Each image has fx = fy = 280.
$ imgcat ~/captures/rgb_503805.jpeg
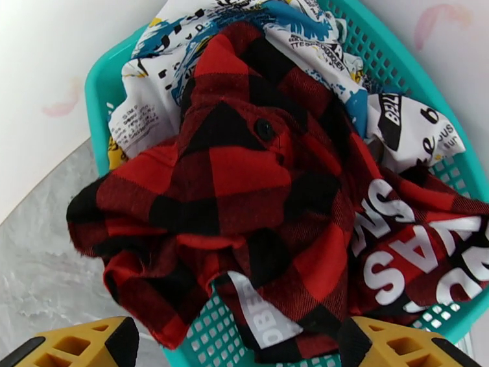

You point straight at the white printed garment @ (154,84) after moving 6.9 centimeters to the left and 7.4 centimeters up.
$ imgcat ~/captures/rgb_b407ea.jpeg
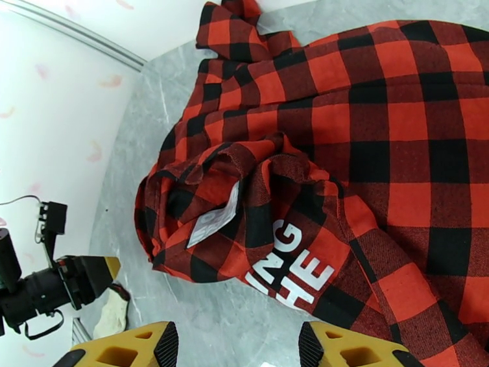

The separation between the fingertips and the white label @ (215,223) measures 16.4 centimeters.
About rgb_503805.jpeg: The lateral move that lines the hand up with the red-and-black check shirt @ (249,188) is 0.4 centimeters to the right.
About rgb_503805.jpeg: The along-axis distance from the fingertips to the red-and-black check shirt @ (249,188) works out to 6.1 centimeters.
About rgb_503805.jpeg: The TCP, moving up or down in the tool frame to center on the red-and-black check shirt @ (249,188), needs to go 2.9 centimeters up.
